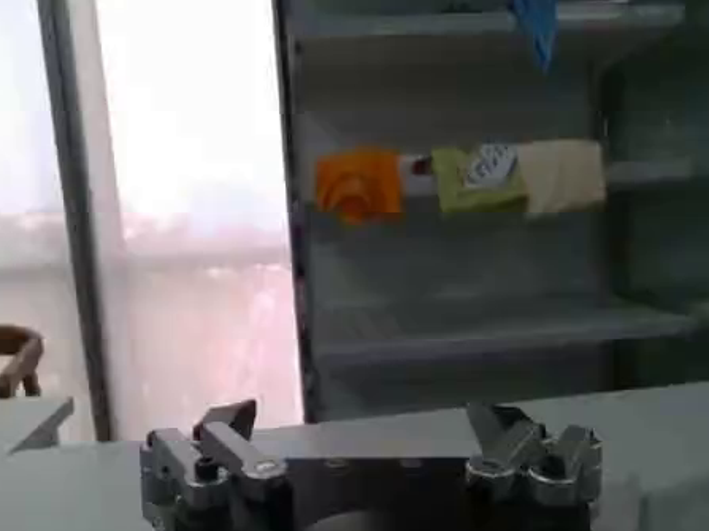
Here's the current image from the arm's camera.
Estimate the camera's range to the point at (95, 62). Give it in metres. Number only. 1.599
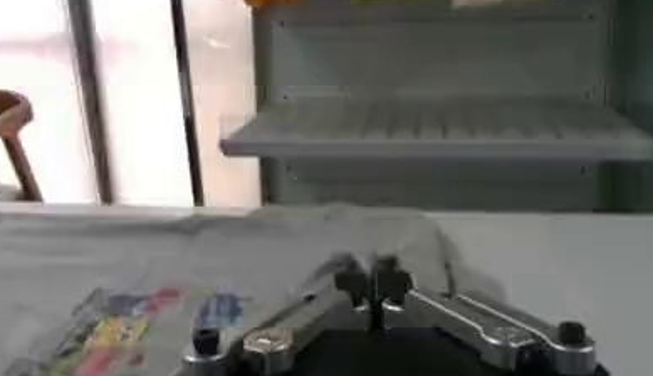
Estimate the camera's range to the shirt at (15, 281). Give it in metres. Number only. 0.510
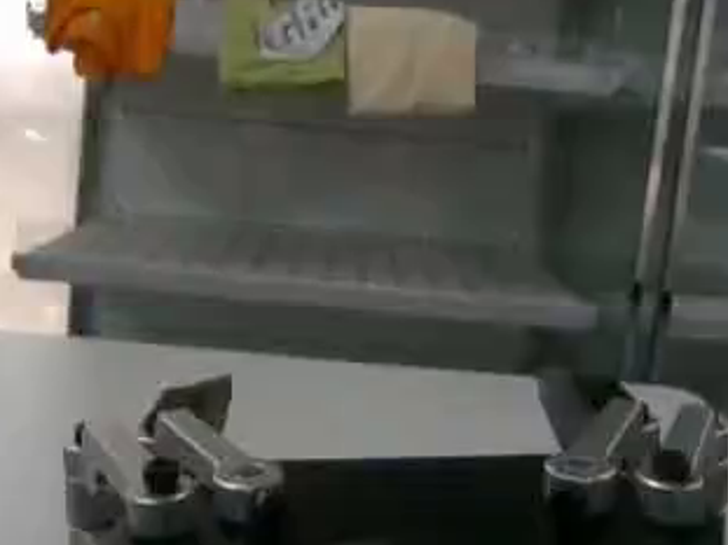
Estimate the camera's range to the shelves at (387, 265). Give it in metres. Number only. 1.333
